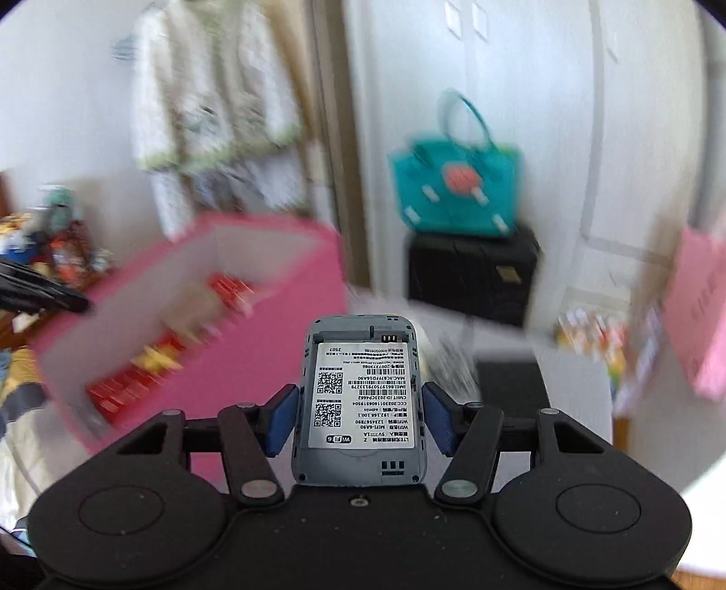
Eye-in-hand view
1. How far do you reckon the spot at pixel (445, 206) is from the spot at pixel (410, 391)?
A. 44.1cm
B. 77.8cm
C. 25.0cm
B
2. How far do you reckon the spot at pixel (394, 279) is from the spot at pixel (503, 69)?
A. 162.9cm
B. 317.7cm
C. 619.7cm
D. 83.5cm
D
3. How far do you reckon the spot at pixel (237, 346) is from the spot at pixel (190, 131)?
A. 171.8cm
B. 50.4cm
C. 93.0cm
C
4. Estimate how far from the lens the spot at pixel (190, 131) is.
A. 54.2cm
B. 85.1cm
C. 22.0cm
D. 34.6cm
B
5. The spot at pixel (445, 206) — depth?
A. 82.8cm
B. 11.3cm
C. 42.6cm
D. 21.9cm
A
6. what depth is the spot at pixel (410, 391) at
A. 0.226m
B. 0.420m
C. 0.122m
C
